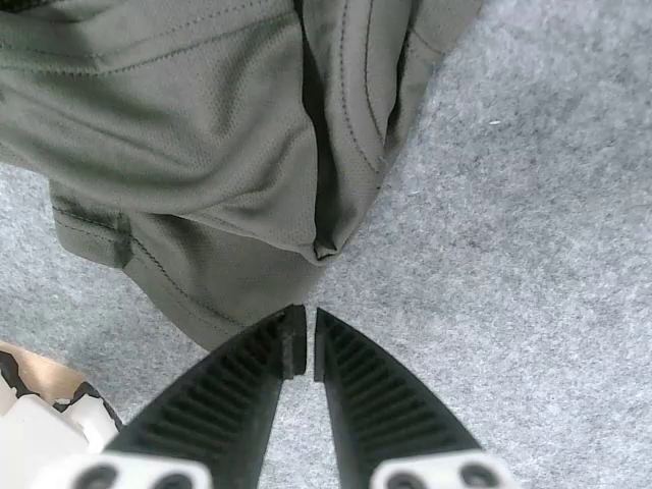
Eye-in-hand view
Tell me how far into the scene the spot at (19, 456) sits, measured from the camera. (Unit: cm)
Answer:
It's 21.8 centimeters away.
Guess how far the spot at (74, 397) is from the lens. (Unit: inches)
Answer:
Roughly 9.8 inches.
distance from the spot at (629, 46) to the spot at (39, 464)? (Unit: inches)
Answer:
About 12.0 inches.
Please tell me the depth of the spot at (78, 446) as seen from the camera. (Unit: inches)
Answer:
8.9 inches or so.
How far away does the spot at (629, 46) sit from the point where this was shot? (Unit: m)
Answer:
I'd estimate 0.154 meters.
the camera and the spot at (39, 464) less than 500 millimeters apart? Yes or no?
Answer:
yes
